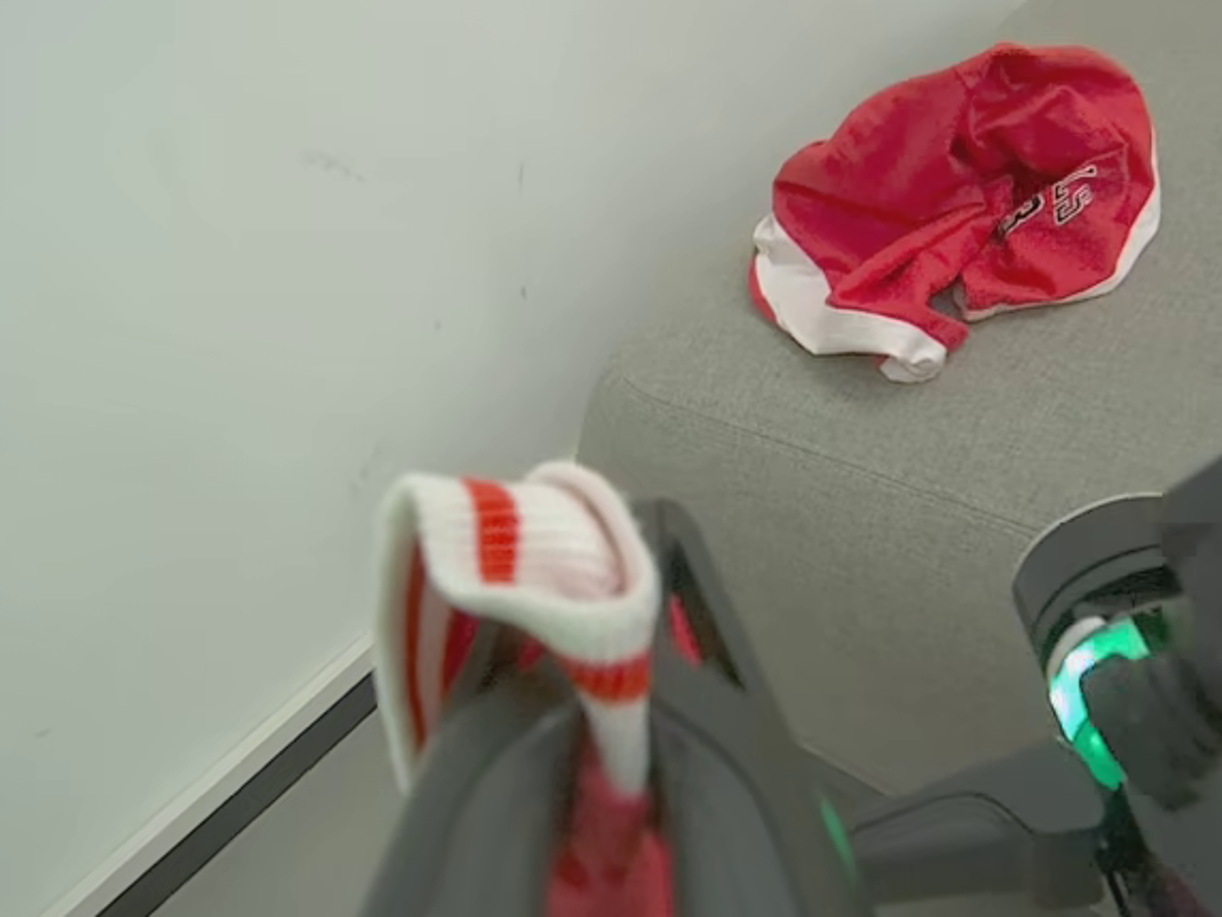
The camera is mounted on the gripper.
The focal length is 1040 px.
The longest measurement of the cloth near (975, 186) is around 235 millimetres.
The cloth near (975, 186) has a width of 129 millimetres.
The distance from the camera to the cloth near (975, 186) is 567 millimetres.
